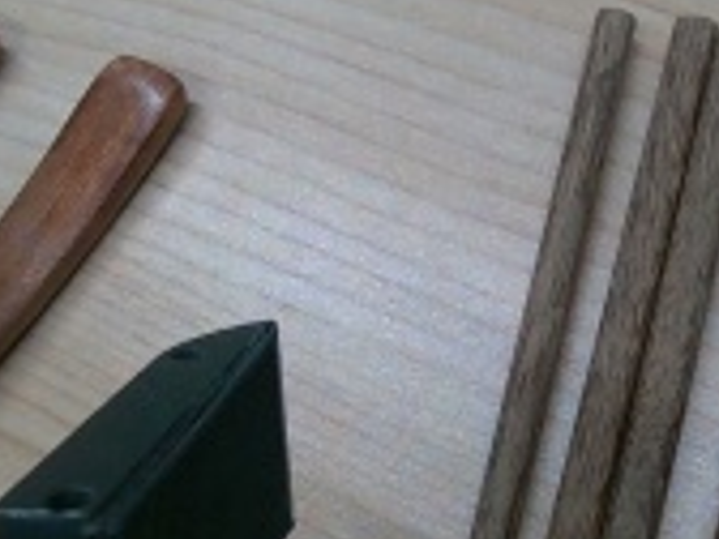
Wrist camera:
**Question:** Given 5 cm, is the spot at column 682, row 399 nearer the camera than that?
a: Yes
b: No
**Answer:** b

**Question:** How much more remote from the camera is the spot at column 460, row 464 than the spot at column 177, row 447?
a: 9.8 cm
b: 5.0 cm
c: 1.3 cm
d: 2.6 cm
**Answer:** b

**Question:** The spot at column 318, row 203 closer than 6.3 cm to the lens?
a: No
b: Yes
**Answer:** a

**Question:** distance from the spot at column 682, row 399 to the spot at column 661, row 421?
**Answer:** 0.4 cm

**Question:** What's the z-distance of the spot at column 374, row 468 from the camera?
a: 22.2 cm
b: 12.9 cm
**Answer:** b

